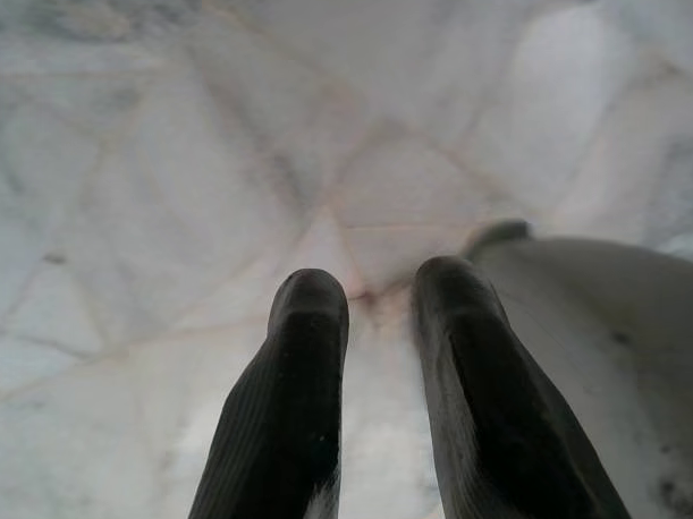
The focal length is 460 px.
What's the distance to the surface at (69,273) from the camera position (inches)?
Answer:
Around 25.2 inches.
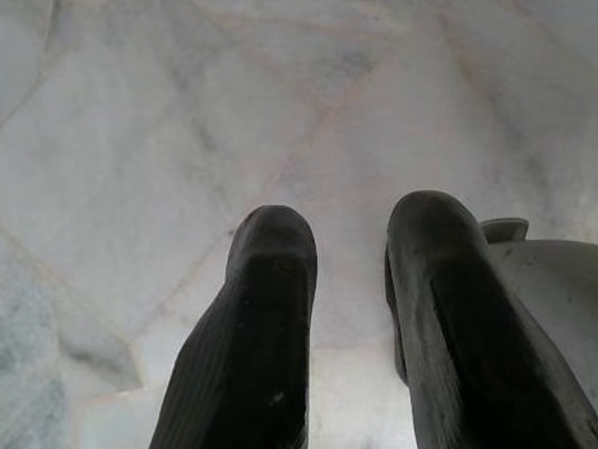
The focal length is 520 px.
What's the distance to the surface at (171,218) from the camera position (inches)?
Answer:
Around 26.8 inches.
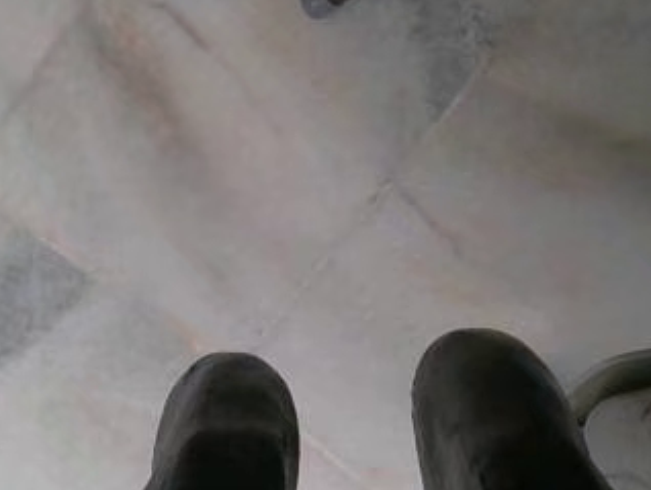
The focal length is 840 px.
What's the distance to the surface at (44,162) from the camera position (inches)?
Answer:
Around 26.9 inches.
